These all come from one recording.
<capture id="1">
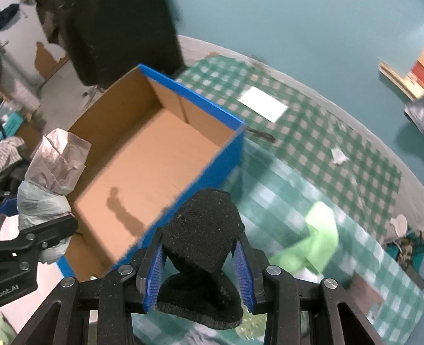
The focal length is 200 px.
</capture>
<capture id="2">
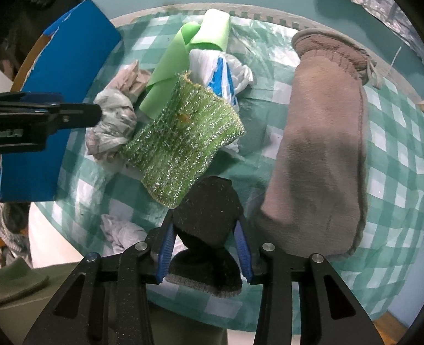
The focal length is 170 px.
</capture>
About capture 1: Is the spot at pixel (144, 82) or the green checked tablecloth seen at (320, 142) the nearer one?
the spot at pixel (144, 82)
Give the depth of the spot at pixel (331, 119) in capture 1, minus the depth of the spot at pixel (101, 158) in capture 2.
59.3 cm
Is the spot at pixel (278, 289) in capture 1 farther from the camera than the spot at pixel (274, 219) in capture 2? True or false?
false
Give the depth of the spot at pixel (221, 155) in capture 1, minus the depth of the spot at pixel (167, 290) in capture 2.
9.2 cm
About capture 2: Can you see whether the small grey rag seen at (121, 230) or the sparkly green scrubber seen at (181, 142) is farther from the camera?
the small grey rag
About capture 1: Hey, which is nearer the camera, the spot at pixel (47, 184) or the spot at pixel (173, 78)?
the spot at pixel (47, 184)
